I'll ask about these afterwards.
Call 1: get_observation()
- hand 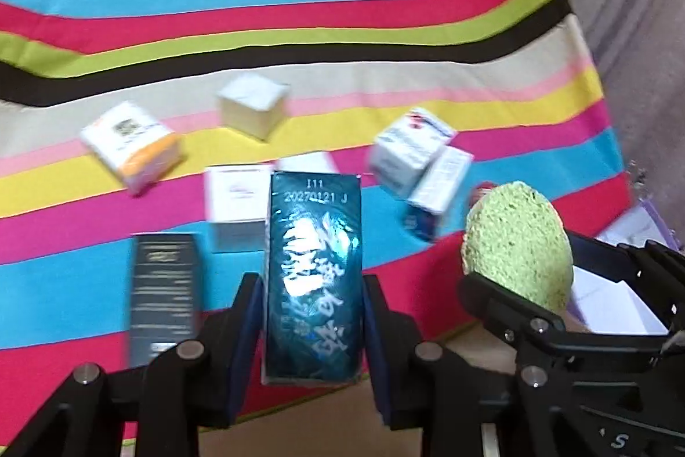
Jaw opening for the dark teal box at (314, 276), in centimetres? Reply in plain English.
Probably around 2.9 cm.
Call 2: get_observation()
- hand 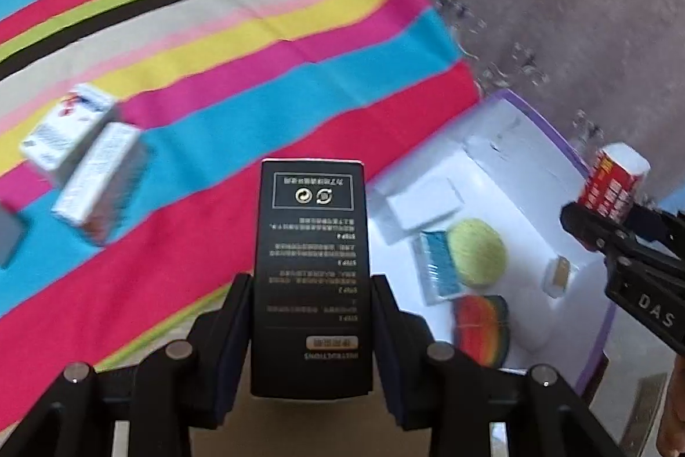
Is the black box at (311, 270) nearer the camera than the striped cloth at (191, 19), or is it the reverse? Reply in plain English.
The black box sits closer.
